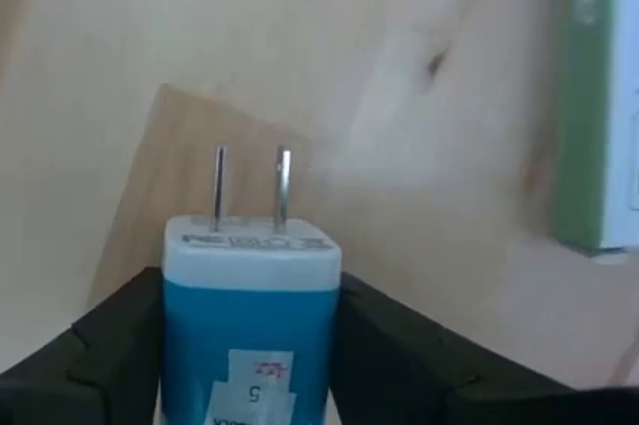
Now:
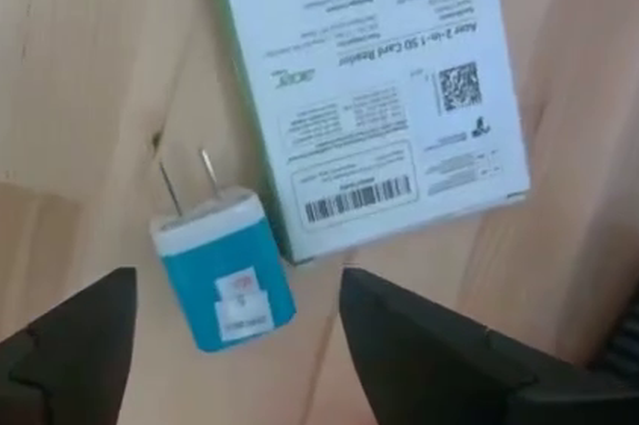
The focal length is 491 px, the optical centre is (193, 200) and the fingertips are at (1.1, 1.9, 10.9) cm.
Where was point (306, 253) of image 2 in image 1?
[617, 241]
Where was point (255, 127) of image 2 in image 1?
[604, 36]
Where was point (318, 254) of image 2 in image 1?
[637, 246]
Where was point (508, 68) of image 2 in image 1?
out of view
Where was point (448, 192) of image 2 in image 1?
out of view
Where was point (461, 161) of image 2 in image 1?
out of view
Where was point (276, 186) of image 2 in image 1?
[608, 128]
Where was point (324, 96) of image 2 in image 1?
out of view
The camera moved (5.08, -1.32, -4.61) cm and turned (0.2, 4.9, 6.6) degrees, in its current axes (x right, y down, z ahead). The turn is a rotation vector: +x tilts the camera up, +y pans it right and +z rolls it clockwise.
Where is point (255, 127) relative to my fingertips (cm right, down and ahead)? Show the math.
Same point in image 1: (604, 36)
Lens distortion: small
Corrected for the turn = (604, 36) rotated by (-0.2, -4.9, -6.6) degrees = (517, 7)
Parallax in x = 517 - 255 = 262 px
Pixels from centre = 517 - 193 = 324 px
Depth = (focal length * move right - pixels from centre * move ahead) / parallax = (491 * 5.08 - 324 * (-4.61)) / 262 = (2494.28 - (-1493.64)) / 262 = 3987.92 / 262 = 15.2 cm
Right of the camera = (x - centre x) * depth / focal length = (255 - 193) * 15.2 / 491 = 1.9 cm
Down from the camera = (y - centre y) * depth / focal length = (127 - 200) * 15.2 / 491 = -2.3 cm
Offset = (right, down, depth) - fingertips = (1.9, -2.3, 15.2) - (1.1, 1.9, 10.9) = (0.8, -4.2, 4.3) cm
Is that point where the fingertips would close? no
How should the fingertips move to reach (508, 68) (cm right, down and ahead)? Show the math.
Same point in image 1: out of view, so can't triangulate
Depth ~ 15.4 cm
Right of the camera = (x - centre x) * depth / focal length = (508 - 193) * 15.4 / 491 = 9.9 cm
Down from the camera = (y - centre y) * depth / focal length = (68 - 200) * 15.4 / 491 = -4.1 cm
Offset = (right, down, depth) - fingertips = (9.9, -4.1, 15.4) - (1.1, 1.9, 10.9) = (8.8, -6.0, 4.5) cm
Is that point where the fingertips would close? no
